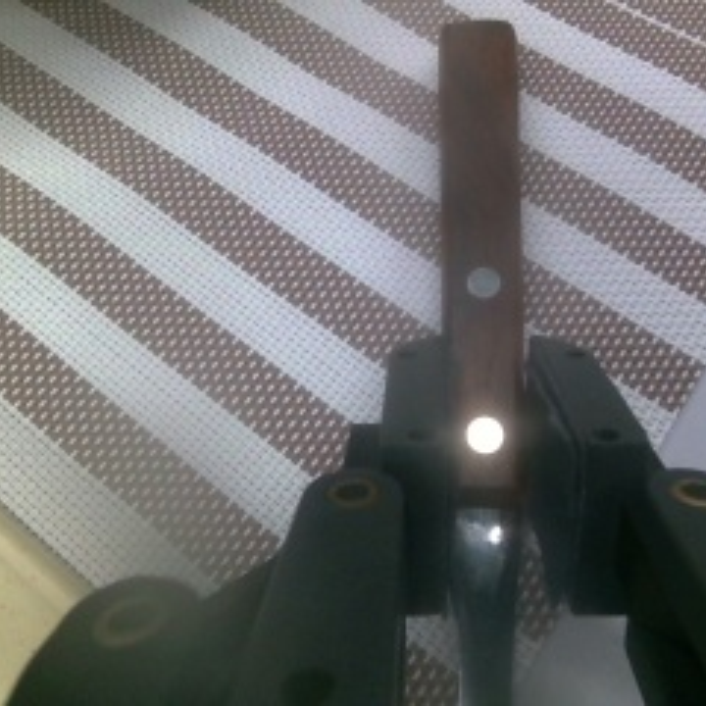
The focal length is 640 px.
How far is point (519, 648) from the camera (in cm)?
9.7
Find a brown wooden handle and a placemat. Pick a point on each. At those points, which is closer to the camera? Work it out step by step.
Brown wooden handle: pixel (483, 310), depth ≈ 9.2 cm
Placemat: pixel (125, 177), depth ≈ 13.0 cm
Comparison: 9.2 < 13.0
Closer to the camera: brown wooden handle
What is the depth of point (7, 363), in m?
0.118
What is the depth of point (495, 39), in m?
0.107
